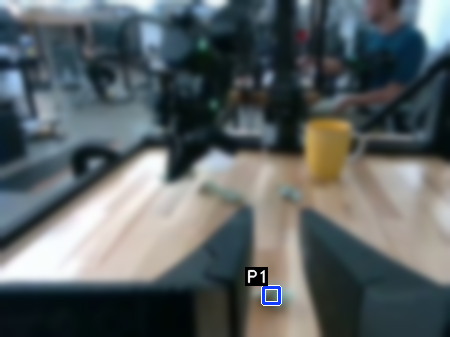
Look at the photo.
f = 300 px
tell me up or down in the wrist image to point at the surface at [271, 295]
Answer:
Down
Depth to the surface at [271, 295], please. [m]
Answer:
0.315 m
